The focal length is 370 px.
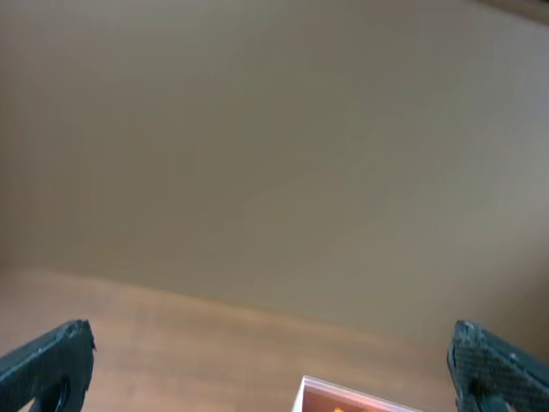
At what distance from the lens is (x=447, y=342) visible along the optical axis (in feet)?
3.08

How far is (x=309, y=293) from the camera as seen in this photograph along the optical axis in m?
0.88

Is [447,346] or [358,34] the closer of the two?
[358,34]

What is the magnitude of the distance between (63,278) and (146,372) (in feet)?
1.10

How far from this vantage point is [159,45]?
684 mm

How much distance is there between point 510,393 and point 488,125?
2.680 ft

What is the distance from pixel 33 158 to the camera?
2.449 feet

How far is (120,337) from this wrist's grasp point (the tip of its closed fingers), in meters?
0.69

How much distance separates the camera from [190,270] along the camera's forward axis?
0.84m

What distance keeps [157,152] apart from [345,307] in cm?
55.7

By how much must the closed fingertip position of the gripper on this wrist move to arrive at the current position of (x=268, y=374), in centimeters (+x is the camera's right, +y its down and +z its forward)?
(-1.1, 28.1, 59.5)

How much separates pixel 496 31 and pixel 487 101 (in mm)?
128

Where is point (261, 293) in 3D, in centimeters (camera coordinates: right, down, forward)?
(-3.1, 20.5, 86.9)

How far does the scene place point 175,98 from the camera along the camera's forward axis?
719mm

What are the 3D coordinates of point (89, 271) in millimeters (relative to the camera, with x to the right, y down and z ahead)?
(-417, 148, 832)

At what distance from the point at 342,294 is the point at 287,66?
0.52 metres

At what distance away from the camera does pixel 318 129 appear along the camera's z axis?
0.75m

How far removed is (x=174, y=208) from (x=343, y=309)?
462 millimetres

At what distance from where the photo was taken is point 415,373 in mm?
805

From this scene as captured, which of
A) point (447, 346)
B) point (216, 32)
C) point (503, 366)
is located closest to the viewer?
point (503, 366)

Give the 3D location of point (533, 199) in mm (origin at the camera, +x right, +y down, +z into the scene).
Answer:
(576, -14, 820)

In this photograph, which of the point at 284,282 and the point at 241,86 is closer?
the point at 241,86

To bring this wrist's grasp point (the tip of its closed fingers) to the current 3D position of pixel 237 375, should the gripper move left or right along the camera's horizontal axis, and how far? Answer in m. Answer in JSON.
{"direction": "left", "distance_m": 0.066}

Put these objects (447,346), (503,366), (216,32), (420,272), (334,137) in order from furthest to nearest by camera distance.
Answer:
1. (447,346)
2. (420,272)
3. (334,137)
4. (216,32)
5. (503,366)

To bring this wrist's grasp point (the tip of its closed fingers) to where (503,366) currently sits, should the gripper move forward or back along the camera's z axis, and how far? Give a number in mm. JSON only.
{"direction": "back", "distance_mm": 22}

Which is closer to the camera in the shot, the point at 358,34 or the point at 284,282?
the point at 358,34

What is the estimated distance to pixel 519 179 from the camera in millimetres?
802
